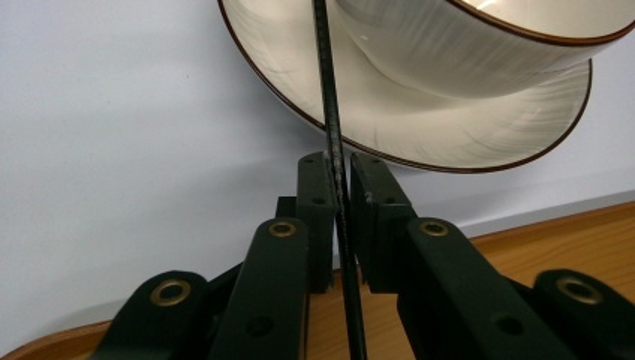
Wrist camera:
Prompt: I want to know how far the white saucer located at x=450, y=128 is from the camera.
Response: Approx. 6.1 inches

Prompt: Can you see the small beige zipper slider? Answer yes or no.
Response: No

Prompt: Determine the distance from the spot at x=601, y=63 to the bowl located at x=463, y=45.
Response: Approx. 7.2 inches

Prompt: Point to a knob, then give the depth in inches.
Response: No knob in view

